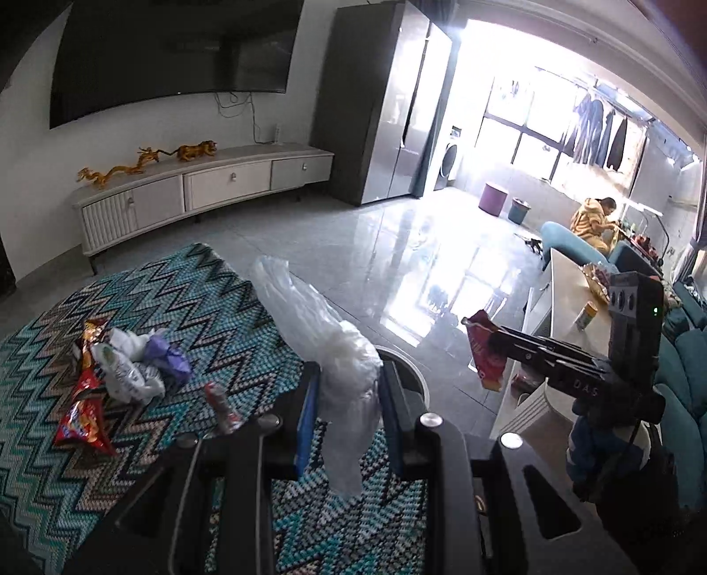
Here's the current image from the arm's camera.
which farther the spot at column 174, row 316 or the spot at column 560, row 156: The spot at column 560, row 156
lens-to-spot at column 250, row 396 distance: 0.27 m
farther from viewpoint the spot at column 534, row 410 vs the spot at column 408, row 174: The spot at column 408, row 174
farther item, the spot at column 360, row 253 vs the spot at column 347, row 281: The spot at column 360, row 253
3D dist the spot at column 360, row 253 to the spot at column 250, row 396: 1.31 m
